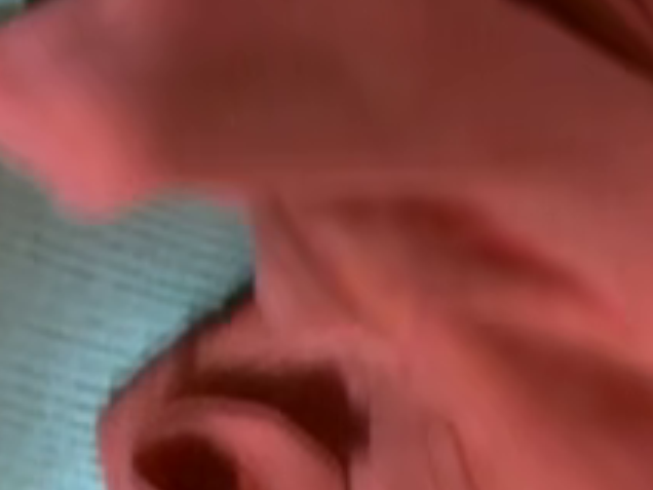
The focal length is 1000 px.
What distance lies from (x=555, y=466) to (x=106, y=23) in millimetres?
104

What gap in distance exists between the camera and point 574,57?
0.158 metres

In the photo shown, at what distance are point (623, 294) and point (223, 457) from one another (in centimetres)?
7.8

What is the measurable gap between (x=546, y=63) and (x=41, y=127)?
82mm

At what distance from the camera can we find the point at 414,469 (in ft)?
0.590

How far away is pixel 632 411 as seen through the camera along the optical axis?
0.169 meters

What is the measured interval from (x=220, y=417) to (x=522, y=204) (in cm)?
6.7

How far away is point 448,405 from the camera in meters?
0.173

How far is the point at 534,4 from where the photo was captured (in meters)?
0.161

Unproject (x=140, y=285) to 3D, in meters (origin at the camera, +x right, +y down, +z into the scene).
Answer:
(-0.033, 0.007, 0.183)

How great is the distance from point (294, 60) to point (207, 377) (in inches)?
2.36

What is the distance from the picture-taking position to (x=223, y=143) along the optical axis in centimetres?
16.2

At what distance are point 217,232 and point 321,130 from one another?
3.2cm

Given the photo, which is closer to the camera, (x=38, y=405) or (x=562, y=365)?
(x=562, y=365)

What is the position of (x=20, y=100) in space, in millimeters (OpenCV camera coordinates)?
(-48, -23, 167)

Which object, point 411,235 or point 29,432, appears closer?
point 411,235

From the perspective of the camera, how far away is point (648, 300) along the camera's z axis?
16.1cm

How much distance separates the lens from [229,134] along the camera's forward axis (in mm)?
162

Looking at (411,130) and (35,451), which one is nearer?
(411,130)

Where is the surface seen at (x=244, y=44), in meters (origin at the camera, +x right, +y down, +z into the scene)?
(-0.012, -0.031, 0.161)

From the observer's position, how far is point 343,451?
18.5cm
